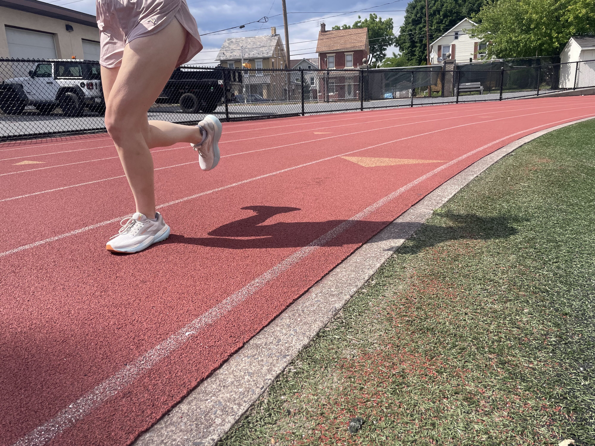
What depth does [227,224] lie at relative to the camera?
3.41 metres

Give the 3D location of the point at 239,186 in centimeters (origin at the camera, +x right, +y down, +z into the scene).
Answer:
(-65, -41, 473)

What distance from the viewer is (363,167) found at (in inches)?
215

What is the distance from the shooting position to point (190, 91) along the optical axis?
14.9m

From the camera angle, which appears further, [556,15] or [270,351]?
[556,15]

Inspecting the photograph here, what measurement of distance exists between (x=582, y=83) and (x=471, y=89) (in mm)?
11232

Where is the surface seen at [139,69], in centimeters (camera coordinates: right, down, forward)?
(-93, -90, 248)

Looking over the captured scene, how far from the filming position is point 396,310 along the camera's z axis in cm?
198

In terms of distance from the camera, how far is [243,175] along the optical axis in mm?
5316

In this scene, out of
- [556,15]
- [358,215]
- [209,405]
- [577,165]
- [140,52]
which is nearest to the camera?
[209,405]

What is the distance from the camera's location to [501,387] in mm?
1463

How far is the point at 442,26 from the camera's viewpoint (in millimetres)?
73250

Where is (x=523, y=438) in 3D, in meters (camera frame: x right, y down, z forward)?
(0.67, 0.64, 1.25)

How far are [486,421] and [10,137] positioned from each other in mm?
11525

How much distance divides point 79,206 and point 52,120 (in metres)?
11.3

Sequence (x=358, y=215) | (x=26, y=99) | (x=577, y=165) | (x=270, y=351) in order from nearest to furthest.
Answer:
(x=270, y=351) → (x=358, y=215) → (x=577, y=165) → (x=26, y=99)

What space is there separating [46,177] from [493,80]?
98.3ft

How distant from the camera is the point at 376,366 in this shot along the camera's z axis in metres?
1.60

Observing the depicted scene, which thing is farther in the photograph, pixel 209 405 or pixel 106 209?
pixel 106 209

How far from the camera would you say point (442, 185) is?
442cm

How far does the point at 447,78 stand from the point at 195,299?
3280cm

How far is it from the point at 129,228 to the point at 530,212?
3038 mm

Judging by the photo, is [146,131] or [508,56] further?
[508,56]
